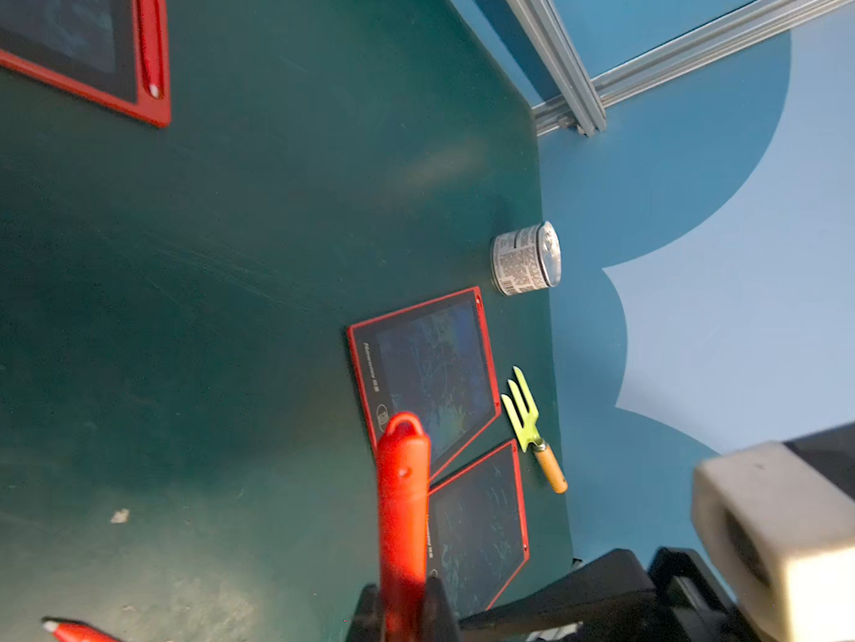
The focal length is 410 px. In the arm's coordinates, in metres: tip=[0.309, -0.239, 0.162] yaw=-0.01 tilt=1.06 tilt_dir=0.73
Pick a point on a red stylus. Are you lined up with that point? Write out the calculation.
Red stylus: at (402, 516)
Going straight down, the gripper lands at: (136, 514)
Gap right in the picture ≈ -0.015 m (measured parallel to the ground, though from here the point appears right of the landing spot)
Gap up in the picture ≈ 0.019 m
Picture right, in the arm's axes = (cos(yaw), sin(yaw)) = (cos(-0.01), sin(-0.01)) = (1.000, -0.010)
Picture up, in the arm's axes = (-sin(yaw), cos(yaw)) = (0.010, 1.000)
Move = gap right × picture right + gap up × picture up = -0.015 × (1.000, -0.010) + 0.019 × (0.010, 1.000) = (-0.015, 0.019) m
Goal = tip + move = (0.309, -0.239) + (-0.015, 0.019) = (0.294, -0.220) m
Length of the move = √((-0.015)² + 0.019²) = 0.024 m
Lined up (within 0.02 m)? 0.024 ≥ 0.02, so no
